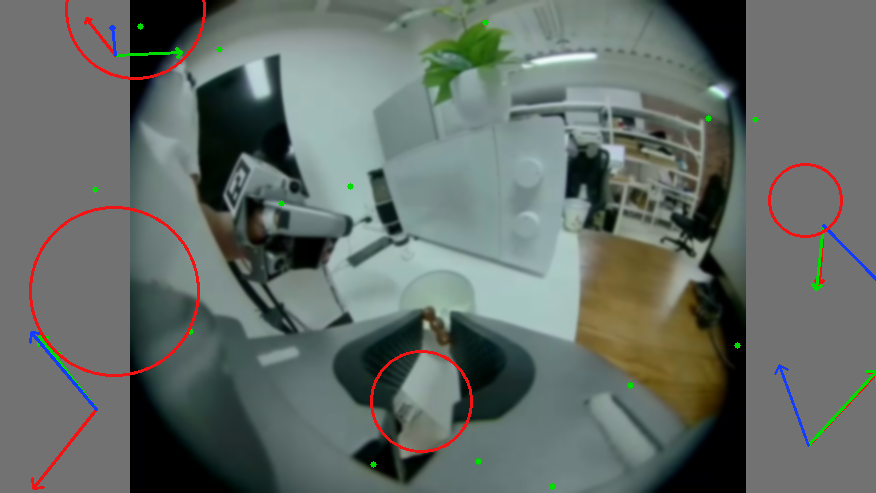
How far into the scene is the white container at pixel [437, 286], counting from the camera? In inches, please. 6.5
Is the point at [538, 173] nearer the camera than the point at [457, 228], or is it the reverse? point at [538, 173]
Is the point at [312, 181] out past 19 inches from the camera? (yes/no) Yes
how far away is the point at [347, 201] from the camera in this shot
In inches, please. 35.2
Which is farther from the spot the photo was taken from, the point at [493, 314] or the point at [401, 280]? point at [401, 280]
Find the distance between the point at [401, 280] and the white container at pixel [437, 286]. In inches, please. 7.2
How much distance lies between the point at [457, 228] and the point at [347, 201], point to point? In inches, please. 36.2
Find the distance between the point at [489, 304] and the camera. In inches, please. 8.9
